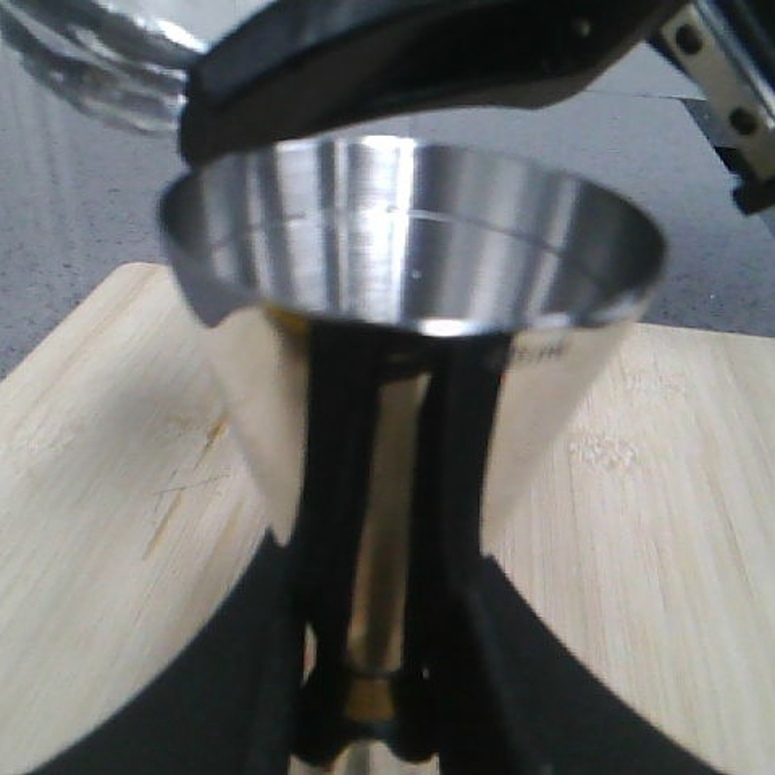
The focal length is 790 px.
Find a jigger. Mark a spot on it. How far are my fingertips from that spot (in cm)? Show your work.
Where the fingertips would meet: at (372, 581), depth: about 11.6 cm
Jigger: at (412, 305), depth: about 12.9 cm
Forward = object depth - fingertip depth = 12.9 - 11.6 = 1.3 cm
Right of the fingertips: about 0.6 cm
Down from the fingertips: about -4.1 cm
Total distance = sqrt(forward^2 + right^2 + down^2) = sqrt(1.3^2 + 0.6^2 + (-4.1)^2) = 4.3 cm
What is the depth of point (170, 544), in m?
0.199
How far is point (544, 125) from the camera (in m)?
0.606
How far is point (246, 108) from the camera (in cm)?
9.3
